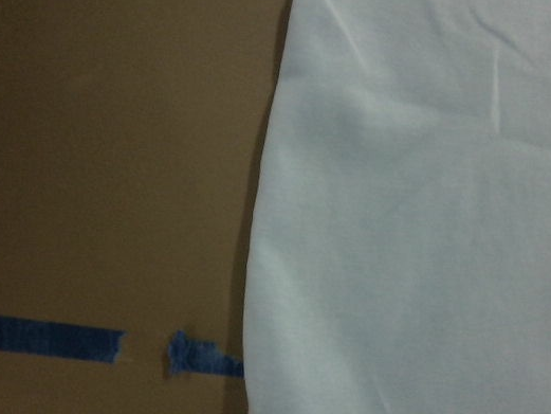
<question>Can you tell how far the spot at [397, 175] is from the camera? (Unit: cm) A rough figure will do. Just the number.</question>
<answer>17</answer>
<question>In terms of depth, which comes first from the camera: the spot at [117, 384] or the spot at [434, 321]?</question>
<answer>spot at [117, 384]</answer>
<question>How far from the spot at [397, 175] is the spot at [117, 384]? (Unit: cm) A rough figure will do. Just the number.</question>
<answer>12</answer>
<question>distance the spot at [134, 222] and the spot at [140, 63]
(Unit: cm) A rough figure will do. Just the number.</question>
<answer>5</answer>
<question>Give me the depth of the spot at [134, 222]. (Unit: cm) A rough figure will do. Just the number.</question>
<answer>15</answer>
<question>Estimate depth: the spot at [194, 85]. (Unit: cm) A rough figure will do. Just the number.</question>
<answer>16</answer>
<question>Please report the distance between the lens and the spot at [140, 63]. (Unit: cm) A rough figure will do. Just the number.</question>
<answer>15</answer>
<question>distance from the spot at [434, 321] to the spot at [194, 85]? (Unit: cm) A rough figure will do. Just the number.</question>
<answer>12</answer>
